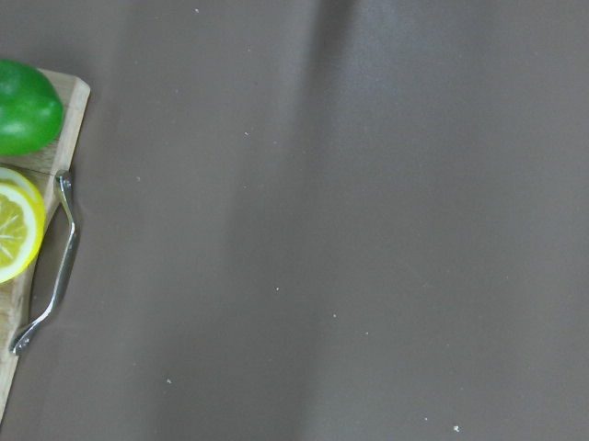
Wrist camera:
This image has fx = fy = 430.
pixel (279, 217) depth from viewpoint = 269 millimeters
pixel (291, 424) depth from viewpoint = 257 millimeters
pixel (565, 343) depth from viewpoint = 255 millimeters
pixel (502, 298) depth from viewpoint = 258 millimeters
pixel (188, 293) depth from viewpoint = 267 millimeters
